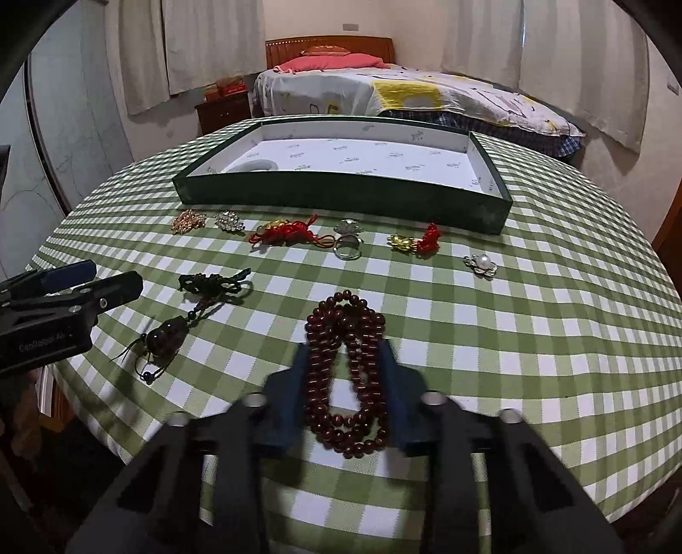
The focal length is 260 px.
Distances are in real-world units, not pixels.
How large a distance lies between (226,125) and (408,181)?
2.252m

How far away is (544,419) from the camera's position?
0.304ft

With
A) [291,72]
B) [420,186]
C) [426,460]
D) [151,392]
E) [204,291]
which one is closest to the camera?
[426,460]

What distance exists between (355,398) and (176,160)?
1.669ft

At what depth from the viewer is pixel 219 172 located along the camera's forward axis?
0.962 ft

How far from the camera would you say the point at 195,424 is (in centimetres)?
6.4

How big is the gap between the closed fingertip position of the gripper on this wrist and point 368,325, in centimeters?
2.0

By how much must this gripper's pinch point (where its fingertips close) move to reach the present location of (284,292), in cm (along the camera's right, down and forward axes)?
(-3.8, -3.2, 2.8)

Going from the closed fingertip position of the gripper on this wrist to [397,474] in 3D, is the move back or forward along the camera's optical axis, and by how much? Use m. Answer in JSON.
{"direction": "back", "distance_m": 0.042}

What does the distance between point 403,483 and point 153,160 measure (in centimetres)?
65.7

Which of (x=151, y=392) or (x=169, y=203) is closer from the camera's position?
(x=151, y=392)

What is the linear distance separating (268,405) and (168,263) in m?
0.172

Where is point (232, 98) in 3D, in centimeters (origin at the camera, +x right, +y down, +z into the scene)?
(-90.8, -151.7, 157.4)

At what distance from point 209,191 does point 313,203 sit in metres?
0.111

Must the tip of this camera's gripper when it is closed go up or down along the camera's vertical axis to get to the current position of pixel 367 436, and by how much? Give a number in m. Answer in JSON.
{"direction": "down", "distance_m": 0.029}

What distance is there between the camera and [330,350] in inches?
4.98

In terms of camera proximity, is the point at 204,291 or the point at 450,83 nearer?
the point at 204,291

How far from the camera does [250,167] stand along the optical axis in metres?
0.284

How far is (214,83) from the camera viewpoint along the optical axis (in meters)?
1.541

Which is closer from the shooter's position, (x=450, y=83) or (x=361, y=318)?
(x=361, y=318)

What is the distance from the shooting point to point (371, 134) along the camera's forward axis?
0.333m

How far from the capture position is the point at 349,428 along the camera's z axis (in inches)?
4.04

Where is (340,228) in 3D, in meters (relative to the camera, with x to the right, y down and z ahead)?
(-0.003, -0.041, 0.183)

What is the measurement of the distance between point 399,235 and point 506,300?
87 millimetres

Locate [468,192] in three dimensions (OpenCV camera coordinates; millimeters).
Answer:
(90, -67, 166)

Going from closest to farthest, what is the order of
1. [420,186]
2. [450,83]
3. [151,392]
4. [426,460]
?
[426,460]
[151,392]
[420,186]
[450,83]

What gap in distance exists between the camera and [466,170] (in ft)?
0.889
